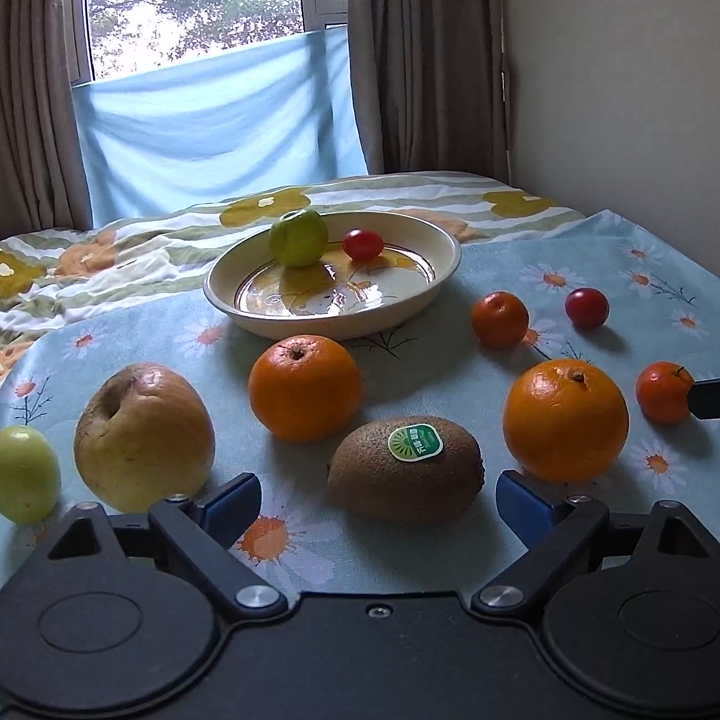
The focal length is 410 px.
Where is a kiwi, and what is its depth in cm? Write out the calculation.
Location: (406, 477)
Endpoints: (327, 479), (483, 463)
Apparent span = sqrt((483 - 327)^2 + (479 - 463)^2) = 157 px
Physical span ≈ 6.5 cm
Distance = focal length * physical span / apparent span = 410 * 6.5 / 157 = 17.0 cm
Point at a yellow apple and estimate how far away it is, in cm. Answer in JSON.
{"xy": [144, 436], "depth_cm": 14.7}
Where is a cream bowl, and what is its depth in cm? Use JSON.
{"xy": [253, 316], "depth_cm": 24.3}
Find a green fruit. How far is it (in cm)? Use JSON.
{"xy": [298, 238], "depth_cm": 32.2}
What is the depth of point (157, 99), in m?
1.10
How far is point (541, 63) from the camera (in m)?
0.95
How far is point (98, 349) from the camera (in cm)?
29.7
